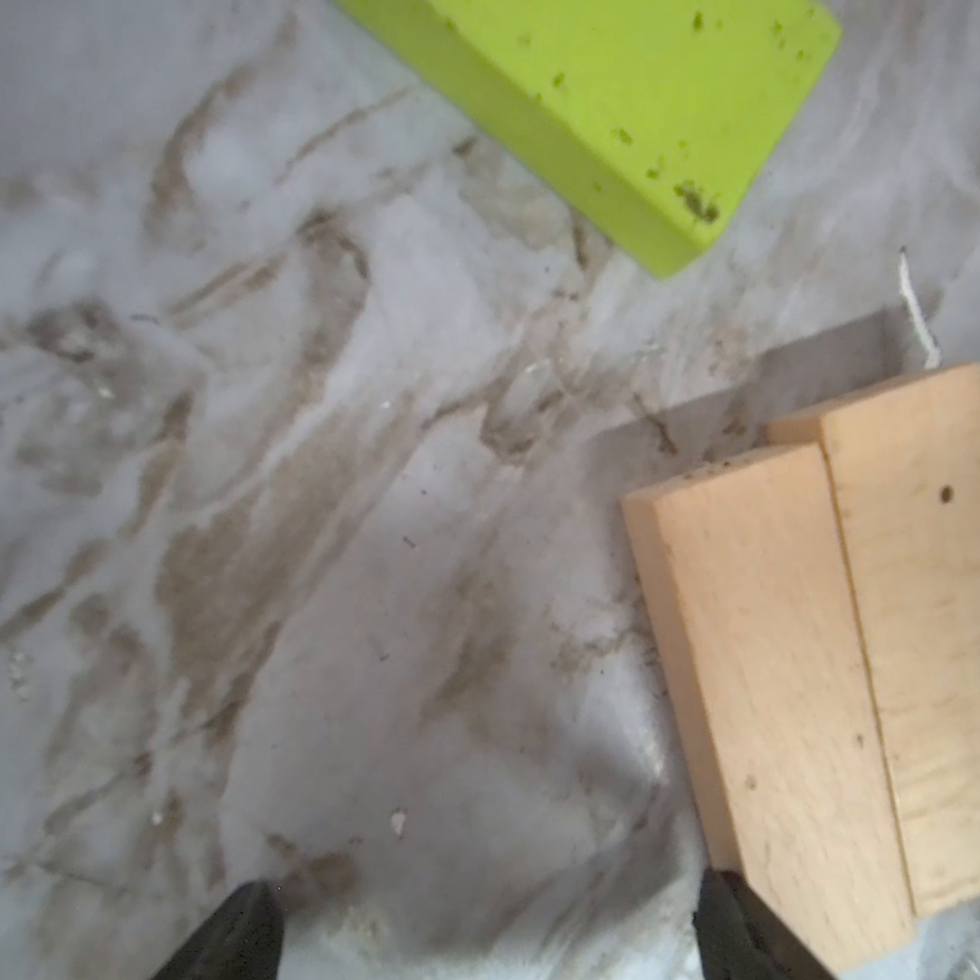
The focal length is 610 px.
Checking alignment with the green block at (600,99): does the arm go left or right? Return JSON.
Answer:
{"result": "right"}
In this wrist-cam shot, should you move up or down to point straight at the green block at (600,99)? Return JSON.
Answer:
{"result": "up"}
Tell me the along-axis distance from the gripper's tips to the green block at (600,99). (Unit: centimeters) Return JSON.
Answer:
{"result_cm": 3}
